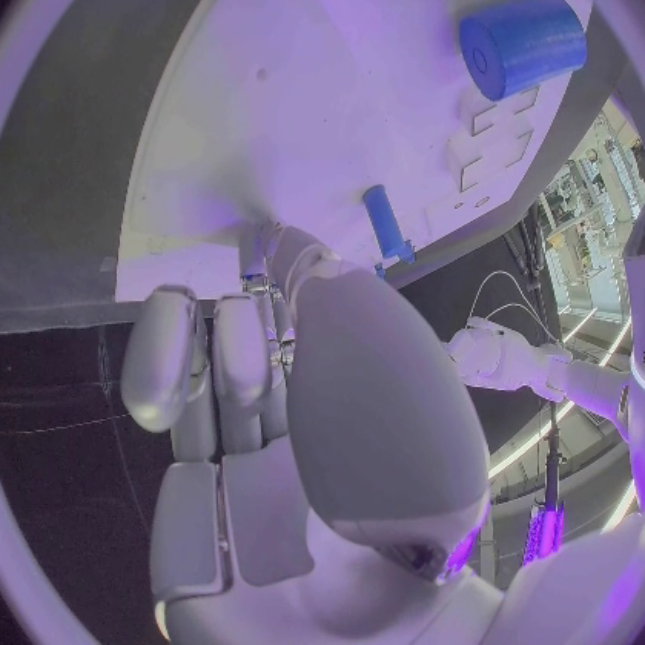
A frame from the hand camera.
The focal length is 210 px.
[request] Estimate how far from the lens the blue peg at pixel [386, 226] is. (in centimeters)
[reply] around 12.0 centimeters
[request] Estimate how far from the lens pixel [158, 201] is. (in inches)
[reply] around 3.2 inches
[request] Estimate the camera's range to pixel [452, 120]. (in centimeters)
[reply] around 9.1 centimeters
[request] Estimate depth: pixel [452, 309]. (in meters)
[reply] around 0.668 meters
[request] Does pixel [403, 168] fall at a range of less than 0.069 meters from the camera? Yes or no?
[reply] no
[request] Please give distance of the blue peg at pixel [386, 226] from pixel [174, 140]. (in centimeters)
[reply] around 12.0 centimeters
